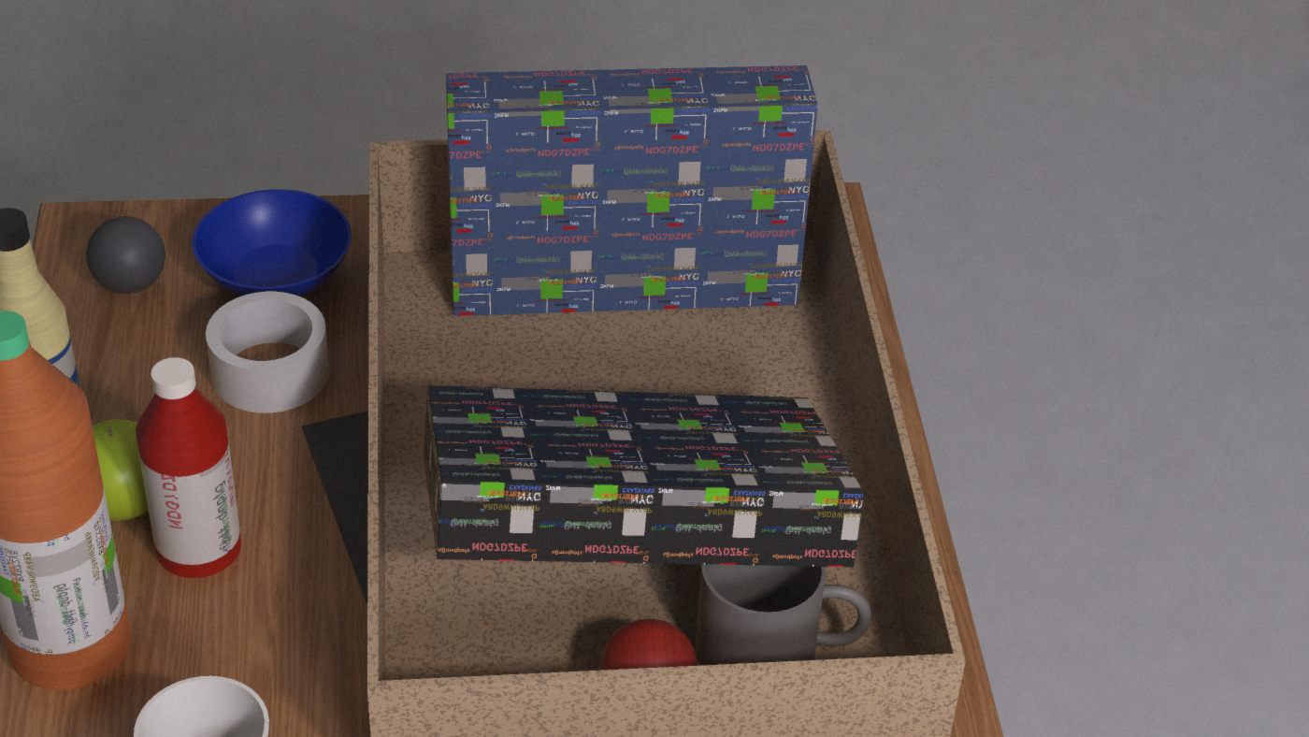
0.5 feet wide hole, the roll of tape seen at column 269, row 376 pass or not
yep
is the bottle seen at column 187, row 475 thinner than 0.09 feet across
nope
